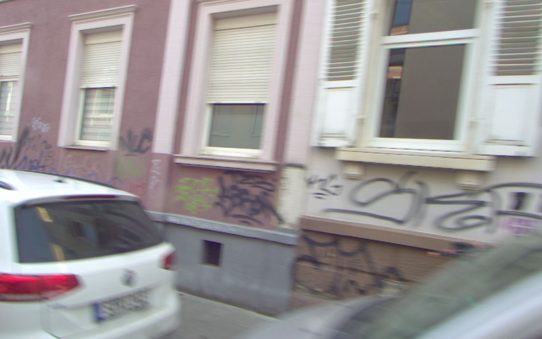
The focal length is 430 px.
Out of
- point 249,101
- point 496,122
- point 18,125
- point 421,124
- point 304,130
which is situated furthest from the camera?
point 421,124

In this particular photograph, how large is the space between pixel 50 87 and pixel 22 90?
2.63 ft

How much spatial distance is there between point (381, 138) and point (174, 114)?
9.52 feet

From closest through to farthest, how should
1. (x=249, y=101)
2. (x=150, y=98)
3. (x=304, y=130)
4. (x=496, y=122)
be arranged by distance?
(x=496, y=122) → (x=304, y=130) → (x=249, y=101) → (x=150, y=98)

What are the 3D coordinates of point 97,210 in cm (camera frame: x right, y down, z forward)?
(-122, 28, 287)

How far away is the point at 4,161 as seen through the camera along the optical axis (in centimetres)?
793

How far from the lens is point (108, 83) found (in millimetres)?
7137

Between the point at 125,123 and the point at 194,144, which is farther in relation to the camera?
the point at 125,123

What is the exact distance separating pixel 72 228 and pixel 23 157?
6.12 metres

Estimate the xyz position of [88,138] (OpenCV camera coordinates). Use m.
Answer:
(-3.25, -0.54, 7.36)

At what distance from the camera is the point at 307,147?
5.39 metres

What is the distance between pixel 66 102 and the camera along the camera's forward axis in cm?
729

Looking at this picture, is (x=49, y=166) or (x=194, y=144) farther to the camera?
(x=49, y=166)

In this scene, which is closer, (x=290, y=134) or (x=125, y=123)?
(x=290, y=134)

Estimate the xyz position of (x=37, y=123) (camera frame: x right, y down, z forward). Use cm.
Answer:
(-433, -84, 756)

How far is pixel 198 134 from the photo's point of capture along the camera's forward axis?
6.20 metres

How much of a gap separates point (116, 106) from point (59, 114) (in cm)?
140

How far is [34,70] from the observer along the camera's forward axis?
7778 mm

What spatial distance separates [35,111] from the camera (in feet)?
24.8

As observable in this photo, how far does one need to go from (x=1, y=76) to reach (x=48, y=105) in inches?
79.9

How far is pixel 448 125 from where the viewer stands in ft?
36.6

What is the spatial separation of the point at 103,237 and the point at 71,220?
232 millimetres

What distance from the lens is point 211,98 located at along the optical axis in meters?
6.30
